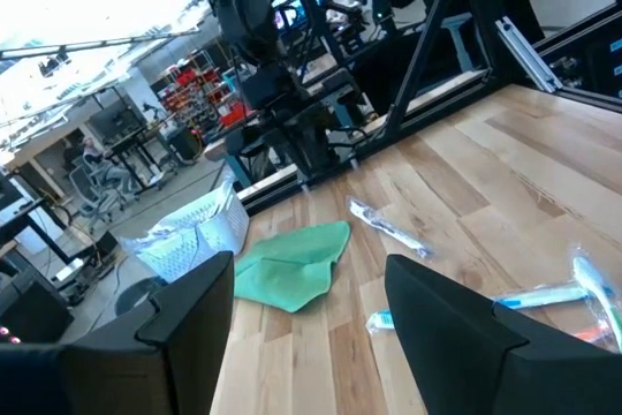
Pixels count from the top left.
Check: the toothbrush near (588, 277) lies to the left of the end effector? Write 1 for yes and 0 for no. 0
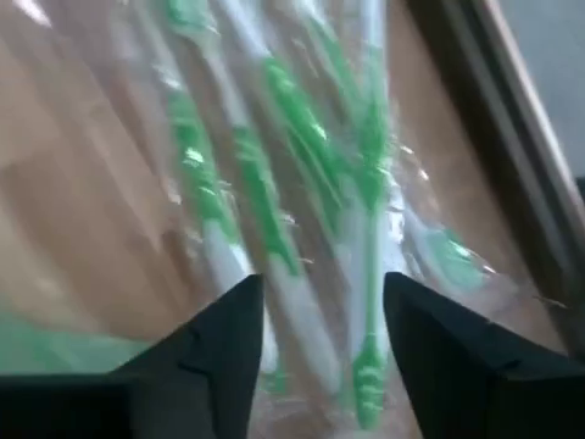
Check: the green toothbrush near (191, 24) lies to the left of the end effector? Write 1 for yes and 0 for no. 1
